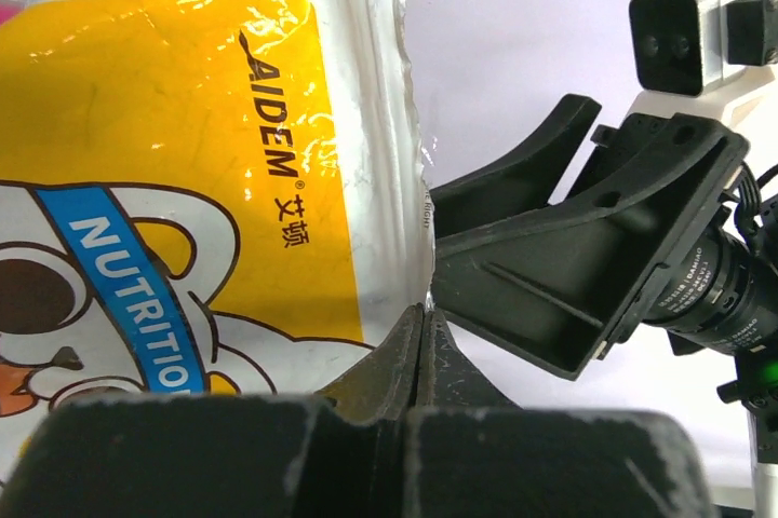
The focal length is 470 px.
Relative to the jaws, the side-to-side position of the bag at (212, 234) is 52 millimetres left.
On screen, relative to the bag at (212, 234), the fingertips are lower.
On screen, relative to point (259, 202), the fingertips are lower.
